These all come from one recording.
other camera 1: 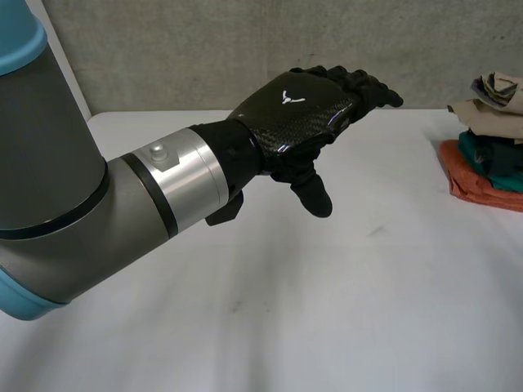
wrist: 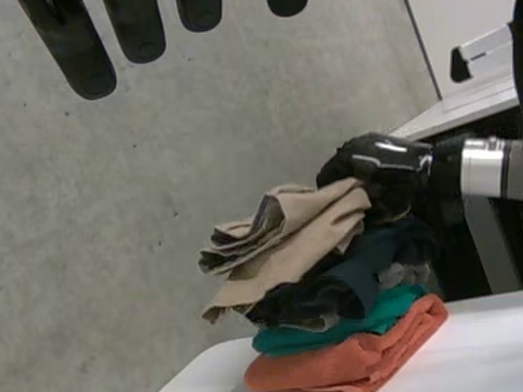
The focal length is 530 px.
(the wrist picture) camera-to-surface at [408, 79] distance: 2.31 meters
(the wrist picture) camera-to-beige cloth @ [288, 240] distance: 0.57 meters
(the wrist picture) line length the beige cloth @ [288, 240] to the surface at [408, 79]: 1.93 meters
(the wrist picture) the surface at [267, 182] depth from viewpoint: 1.26 meters
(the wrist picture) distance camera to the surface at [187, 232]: 1.01 meters
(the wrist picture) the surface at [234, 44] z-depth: 1.31 meters
